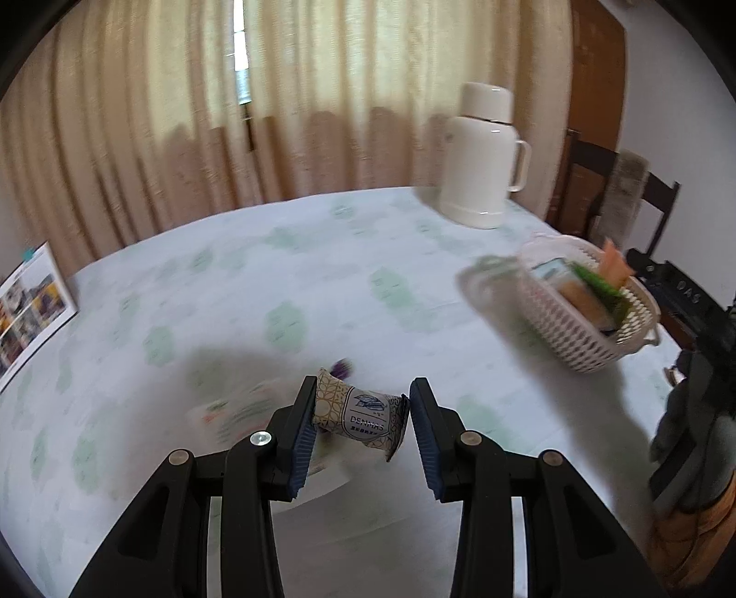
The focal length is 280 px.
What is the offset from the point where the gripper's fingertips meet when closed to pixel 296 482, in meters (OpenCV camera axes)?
(-0.020, 0.013, -0.063)

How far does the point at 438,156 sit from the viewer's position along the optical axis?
0.958m

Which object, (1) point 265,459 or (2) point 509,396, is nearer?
(1) point 265,459

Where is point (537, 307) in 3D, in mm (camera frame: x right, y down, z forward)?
(162, -5, 235)

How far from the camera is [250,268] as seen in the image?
35.3cm

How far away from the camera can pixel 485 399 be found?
21.6 cm

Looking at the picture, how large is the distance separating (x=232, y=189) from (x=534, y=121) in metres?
1.215

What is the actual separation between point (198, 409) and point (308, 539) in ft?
0.456

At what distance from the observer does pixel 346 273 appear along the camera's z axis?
13.43 inches

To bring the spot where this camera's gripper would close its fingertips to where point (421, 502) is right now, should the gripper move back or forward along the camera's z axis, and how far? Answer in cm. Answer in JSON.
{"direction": "forward", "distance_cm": 2.8}

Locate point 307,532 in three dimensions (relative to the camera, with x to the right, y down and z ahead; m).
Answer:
(-0.039, 0.146, 0.142)

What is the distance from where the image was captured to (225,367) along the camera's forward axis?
0.240 metres

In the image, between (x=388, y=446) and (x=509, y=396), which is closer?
(x=388, y=446)

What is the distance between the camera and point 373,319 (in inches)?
11.21

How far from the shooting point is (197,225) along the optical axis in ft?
1.298

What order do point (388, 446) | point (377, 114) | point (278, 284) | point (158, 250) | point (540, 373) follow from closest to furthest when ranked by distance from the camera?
point (388, 446), point (540, 373), point (278, 284), point (158, 250), point (377, 114)

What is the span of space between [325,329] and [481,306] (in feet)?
0.567

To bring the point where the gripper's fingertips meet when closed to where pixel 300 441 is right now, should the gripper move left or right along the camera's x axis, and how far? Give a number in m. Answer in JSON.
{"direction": "left", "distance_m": 0.020}

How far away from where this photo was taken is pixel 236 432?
172 mm

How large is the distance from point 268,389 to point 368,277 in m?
0.178

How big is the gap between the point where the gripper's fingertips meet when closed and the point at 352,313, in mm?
165

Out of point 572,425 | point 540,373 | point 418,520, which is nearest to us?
point 418,520

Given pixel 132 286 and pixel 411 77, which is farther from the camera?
pixel 411 77

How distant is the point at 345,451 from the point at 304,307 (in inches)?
6.38

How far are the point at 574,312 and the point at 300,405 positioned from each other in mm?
217

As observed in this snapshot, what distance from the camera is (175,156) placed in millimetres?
643

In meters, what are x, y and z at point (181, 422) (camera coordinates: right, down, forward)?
(-0.161, 0.095, 0.194)
